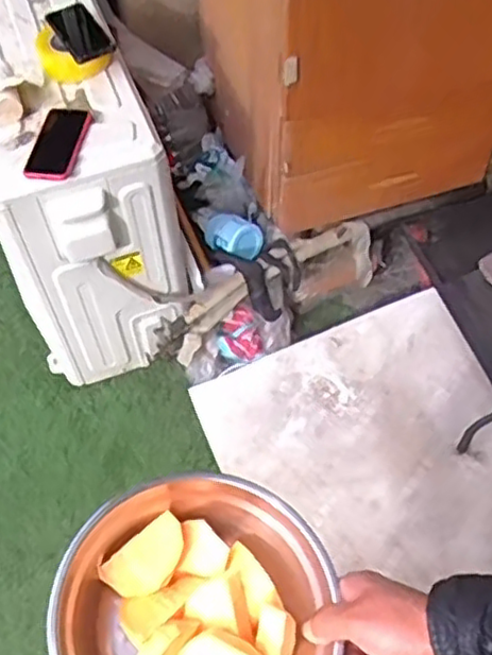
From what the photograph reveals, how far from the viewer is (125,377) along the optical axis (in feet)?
5.517

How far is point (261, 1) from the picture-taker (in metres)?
1.372

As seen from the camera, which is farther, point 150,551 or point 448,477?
point 448,477

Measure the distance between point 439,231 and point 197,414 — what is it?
76.4 cm

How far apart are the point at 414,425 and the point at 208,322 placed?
1.655 ft

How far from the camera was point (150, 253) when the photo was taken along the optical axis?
1.408 m

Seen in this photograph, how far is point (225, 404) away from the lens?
1648 mm

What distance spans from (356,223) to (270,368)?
1.277ft

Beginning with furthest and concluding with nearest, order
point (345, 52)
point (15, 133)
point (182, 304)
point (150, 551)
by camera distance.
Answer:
point (182, 304) → point (345, 52) → point (15, 133) → point (150, 551)

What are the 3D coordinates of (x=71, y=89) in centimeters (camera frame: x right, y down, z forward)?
(-31.6, -43.1, 130.5)

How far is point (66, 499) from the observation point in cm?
154.8

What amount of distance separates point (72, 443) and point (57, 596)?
110.7 centimetres

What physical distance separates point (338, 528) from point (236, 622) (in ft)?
2.896

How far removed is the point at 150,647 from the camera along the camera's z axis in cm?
52.2

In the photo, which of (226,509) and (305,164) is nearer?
(226,509)

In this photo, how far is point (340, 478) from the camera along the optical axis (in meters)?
1.520

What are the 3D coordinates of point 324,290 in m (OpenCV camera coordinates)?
(0.195, -0.092, 1.801)

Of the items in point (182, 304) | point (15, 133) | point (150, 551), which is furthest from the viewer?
point (182, 304)

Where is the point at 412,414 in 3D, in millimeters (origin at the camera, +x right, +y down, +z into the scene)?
(364, 191, 1583)

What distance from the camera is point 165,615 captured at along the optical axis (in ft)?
1.782

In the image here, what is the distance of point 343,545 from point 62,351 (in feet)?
2.329

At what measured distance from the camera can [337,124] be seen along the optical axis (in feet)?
4.926

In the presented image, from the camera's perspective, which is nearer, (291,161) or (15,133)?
(15,133)
